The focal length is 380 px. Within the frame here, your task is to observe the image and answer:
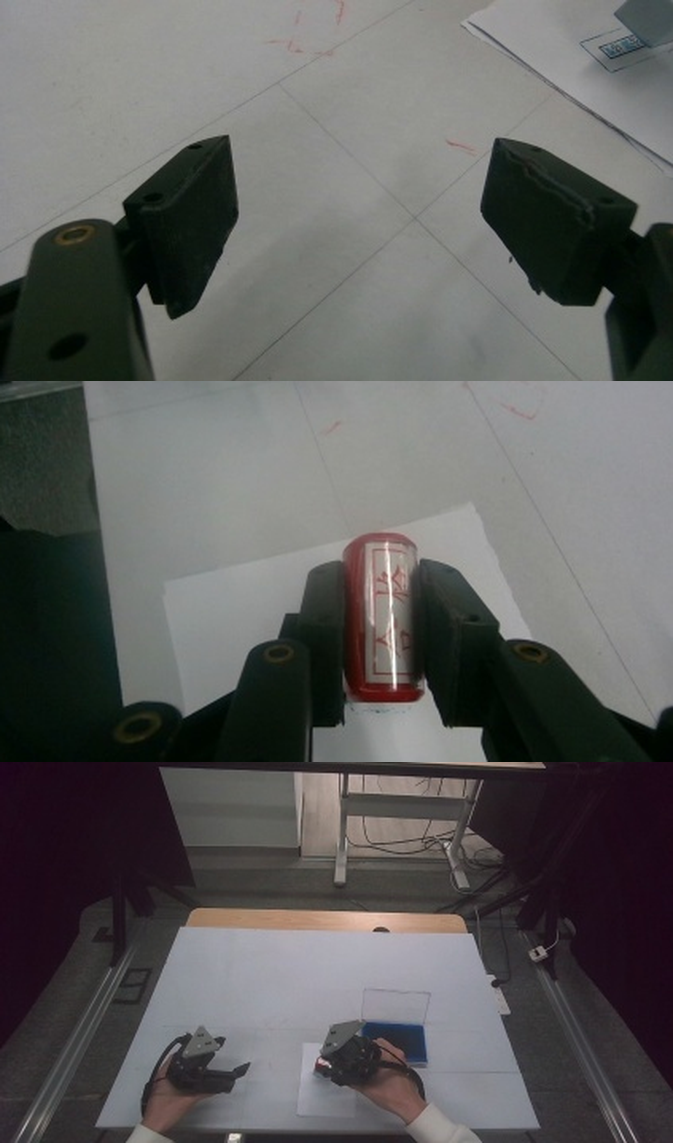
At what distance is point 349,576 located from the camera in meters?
0.10

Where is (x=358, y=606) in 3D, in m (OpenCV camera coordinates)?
(0.006, 0.008, 0.093)

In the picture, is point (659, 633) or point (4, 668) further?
point (4, 668)

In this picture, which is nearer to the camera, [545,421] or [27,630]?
[545,421]

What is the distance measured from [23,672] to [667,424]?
15.17 inches

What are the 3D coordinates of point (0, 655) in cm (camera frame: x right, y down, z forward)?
(-19.3, 4.8, 22.3)

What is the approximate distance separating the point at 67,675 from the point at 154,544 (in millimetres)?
115

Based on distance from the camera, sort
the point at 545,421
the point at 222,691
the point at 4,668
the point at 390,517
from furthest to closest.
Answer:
the point at 4,668, the point at 545,421, the point at 390,517, the point at 222,691

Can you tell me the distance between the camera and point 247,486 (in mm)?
181

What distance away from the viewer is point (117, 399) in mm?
197

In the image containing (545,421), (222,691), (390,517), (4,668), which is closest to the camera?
(222,691)

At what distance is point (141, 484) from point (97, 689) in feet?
0.40

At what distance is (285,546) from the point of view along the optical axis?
0.17m

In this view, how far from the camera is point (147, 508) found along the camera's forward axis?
0.18 m

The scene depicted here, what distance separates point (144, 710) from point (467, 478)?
172 millimetres

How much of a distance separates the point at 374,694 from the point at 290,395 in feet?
0.56

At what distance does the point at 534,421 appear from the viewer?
0.20m

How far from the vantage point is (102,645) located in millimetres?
229

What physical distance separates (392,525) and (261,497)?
6.3 centimetres

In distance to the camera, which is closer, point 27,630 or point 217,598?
point 217,598

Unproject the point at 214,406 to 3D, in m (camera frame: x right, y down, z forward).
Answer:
(-0.063, -0.086, 0.198)

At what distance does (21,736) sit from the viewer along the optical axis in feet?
0.68

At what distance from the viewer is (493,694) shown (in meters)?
0.07
